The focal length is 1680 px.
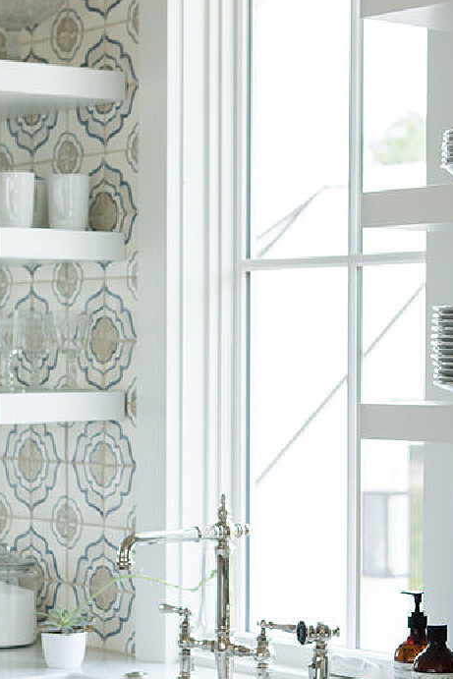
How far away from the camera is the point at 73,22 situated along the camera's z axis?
3601mm

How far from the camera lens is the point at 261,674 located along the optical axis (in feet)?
9.75

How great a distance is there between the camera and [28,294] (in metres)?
3.71

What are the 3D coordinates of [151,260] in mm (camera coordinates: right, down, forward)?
(-150, -157, 3391)

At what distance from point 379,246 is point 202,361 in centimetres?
49

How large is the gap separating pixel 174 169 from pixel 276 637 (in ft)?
3.13

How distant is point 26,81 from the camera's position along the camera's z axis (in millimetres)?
3368

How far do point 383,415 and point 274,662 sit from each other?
86 centimetres

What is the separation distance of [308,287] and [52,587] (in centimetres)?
90

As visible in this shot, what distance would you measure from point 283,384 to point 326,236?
309 mm

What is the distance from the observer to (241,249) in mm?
3416

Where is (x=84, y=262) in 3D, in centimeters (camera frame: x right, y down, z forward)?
(-30, -16, 355)

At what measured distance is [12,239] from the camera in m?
3.35

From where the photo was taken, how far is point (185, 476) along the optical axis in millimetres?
3384

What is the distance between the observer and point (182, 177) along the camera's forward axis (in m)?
3.40

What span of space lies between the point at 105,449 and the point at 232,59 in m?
0.84

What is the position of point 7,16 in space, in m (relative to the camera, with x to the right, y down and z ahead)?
(-0.45, -0.67, 3.53)

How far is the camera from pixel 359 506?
3.17 meters
